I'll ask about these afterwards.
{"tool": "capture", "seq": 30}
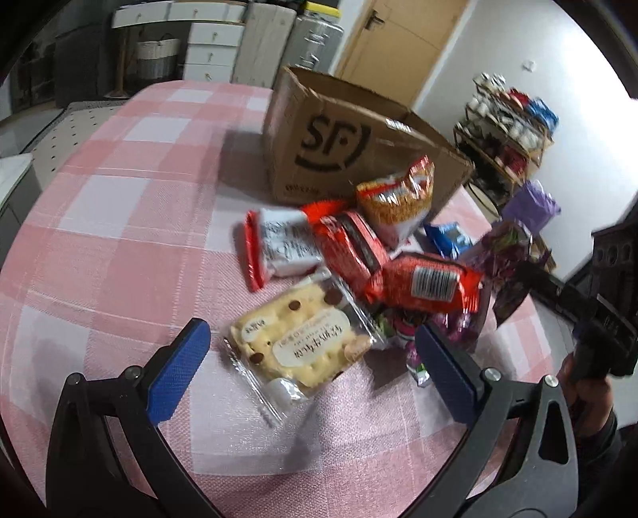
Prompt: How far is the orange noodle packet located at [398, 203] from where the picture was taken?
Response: 202 millimetres.

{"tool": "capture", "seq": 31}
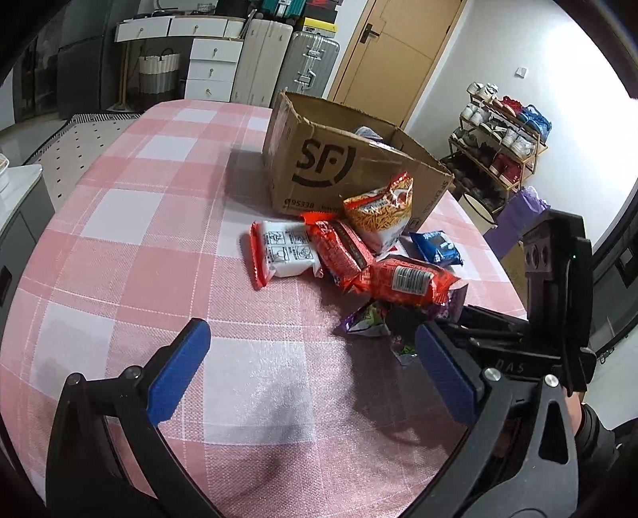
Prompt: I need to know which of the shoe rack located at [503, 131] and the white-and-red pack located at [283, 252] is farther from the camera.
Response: The shoe rack.

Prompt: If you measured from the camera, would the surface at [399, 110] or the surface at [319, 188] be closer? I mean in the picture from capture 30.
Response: The surface at [319, 188].

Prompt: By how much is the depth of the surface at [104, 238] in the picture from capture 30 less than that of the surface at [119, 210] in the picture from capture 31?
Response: 60 millimetres.

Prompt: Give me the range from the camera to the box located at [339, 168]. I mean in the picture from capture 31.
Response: 251 millimetres.

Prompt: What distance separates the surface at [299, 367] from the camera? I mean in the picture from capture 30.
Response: 140 millimetres.

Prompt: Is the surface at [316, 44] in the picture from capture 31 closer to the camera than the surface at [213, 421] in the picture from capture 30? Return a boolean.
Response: False

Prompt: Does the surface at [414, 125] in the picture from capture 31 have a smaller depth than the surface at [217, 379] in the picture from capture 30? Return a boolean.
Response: False

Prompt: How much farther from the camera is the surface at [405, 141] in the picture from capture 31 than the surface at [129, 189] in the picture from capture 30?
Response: 177 millimetres.

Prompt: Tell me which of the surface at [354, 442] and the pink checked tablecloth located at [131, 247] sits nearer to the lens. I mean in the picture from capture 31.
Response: The surface at [354, 442].

